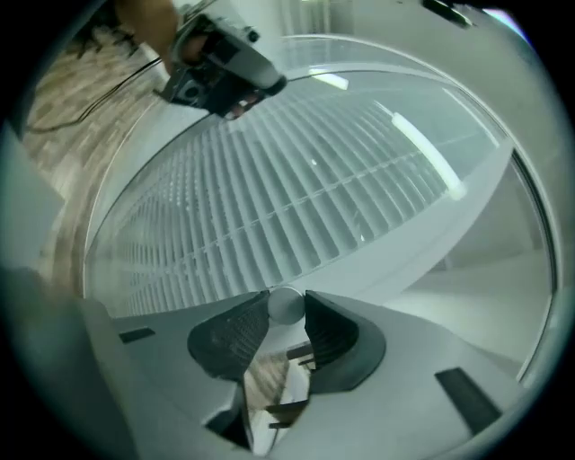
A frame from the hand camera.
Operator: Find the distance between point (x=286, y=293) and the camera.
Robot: 0.101 meters from the camera.
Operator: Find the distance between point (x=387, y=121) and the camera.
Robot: 0.182 meters from the camera.
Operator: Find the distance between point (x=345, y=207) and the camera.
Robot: 0.150 meters from the camera.
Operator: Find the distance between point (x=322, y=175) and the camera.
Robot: 0.167 meters from the camera.
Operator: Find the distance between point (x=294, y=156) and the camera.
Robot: 0.182 meters from the camera.
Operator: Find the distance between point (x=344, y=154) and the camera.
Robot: 0.173 meters from the camera.
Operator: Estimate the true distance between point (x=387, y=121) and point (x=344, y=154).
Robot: The distance is about 0.142 meters.
